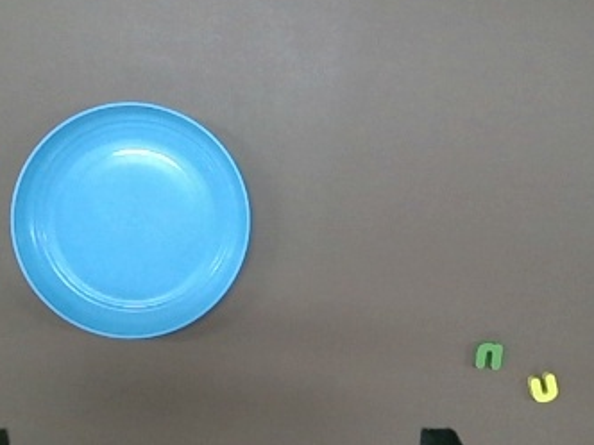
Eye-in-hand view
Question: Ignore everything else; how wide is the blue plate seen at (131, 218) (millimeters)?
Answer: Approximately 199 millimeters

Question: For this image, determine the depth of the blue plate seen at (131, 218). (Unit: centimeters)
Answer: Approximately 59.6 centimeters

